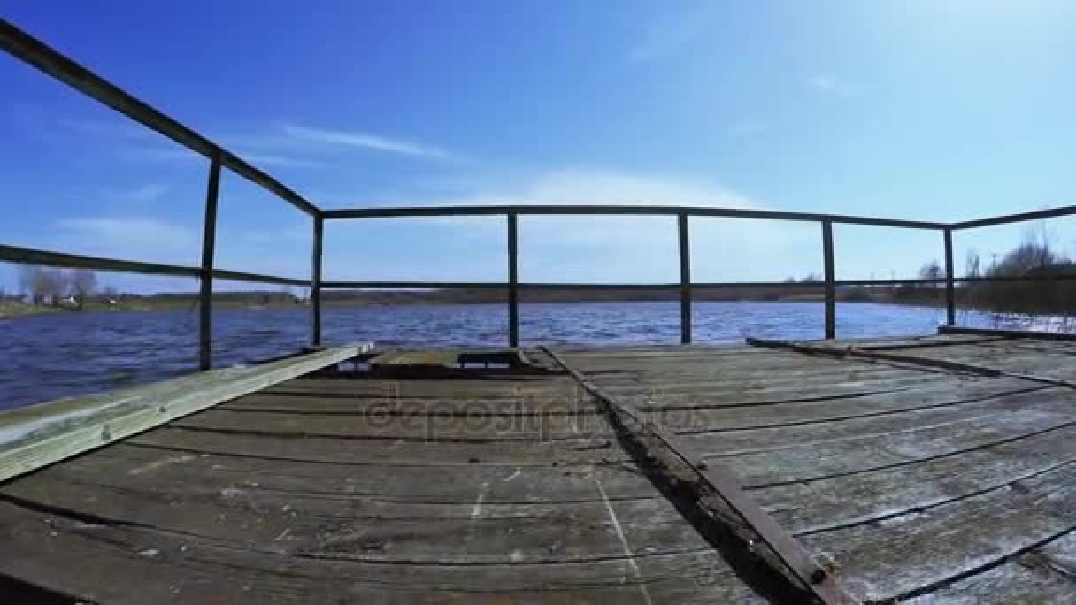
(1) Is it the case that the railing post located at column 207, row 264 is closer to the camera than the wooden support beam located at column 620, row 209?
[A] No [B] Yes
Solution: B
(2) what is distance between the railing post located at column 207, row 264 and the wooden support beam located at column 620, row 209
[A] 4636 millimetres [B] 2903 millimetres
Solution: B
